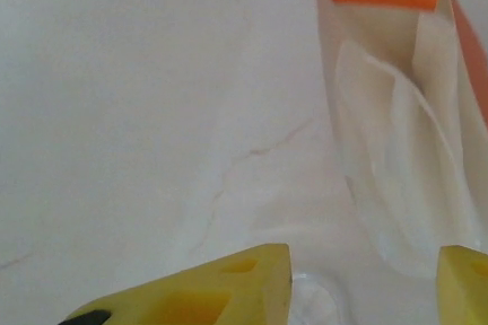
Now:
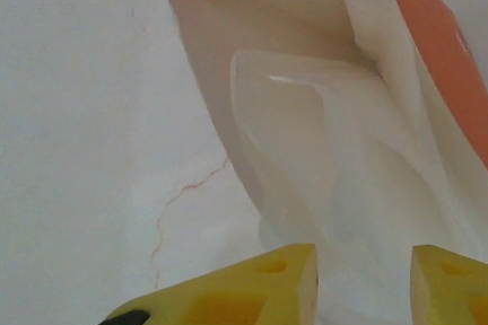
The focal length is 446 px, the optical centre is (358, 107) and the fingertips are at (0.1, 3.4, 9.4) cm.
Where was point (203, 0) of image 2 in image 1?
[332, 4]
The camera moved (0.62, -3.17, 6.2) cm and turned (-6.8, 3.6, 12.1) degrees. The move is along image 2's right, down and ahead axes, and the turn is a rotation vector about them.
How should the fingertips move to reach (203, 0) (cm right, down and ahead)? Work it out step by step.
Same point in image 1: (332, 4)
Lens distortion: small
Corrected for the turn = (332, 4) rotated by (6.8, -3.6, -12.1) degrees = (275, -43)
Disparity in x = 275 − 203 = 72 px
Pixels from centre = 275 − 358 = -83 px
Depth = (focal length × move right − pixels from centre × move ahead) / disparity = (446 × 0.62 − (-83) × 6.2) / 72 = (276.52 − (-514.6)) / 72 = 791.12 / 72 = 11.0 cm
Right of the camera = (x − centre x) × depth / focal length = (203 − 358) × 11.0 / 446 = -3.8 cm
Down from the camera = (y − centre y) × depth / focal length = (0 − 107) × 11.0 / 446 = -2.6 cm
Offset = (right, down, depth) − fingertips = (-3.8, -2.6, 11.0) − (0.1, 3.4, 9.4) = (-3.9, -6.0, 1.6) cm
Between the fingers? no
